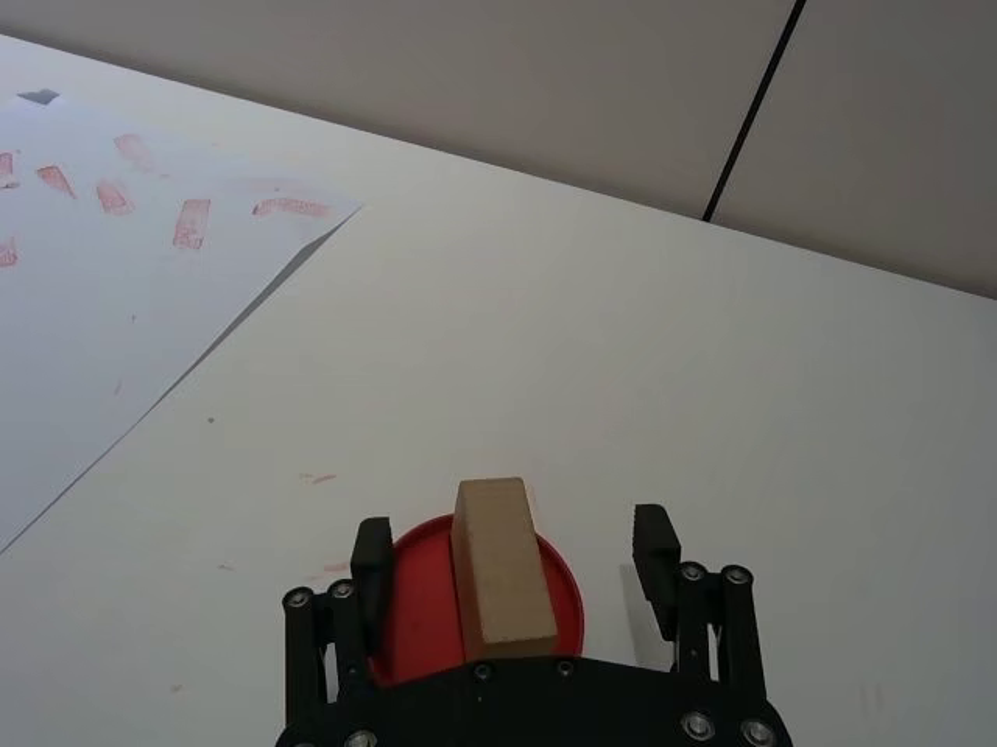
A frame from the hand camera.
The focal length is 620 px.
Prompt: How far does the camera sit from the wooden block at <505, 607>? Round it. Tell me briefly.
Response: 14 centimetres from the camera.

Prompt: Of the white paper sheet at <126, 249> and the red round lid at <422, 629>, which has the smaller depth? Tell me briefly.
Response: The red round lid is closer.

